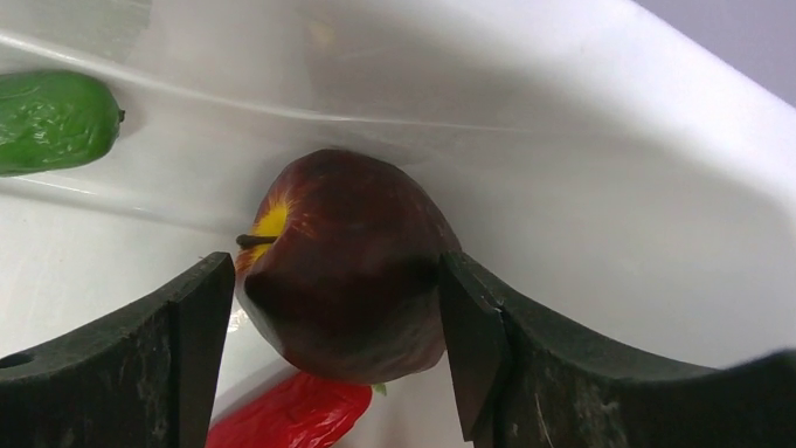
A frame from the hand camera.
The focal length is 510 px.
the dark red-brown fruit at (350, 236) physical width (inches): 2.3
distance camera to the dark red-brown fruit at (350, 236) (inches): 5.2
